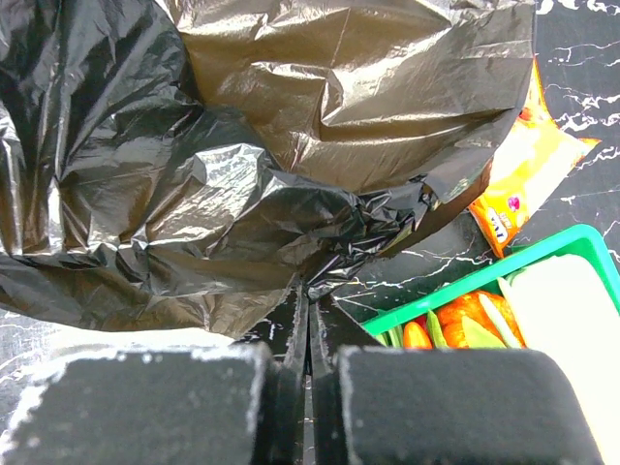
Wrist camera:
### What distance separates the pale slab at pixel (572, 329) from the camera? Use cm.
About 31.4cm

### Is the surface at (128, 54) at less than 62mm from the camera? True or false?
False

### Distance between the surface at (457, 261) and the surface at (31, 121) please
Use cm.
About 35.8cm

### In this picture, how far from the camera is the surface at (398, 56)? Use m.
About 0.116m

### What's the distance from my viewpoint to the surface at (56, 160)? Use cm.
About 8.9cm

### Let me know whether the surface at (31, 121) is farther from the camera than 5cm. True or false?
True

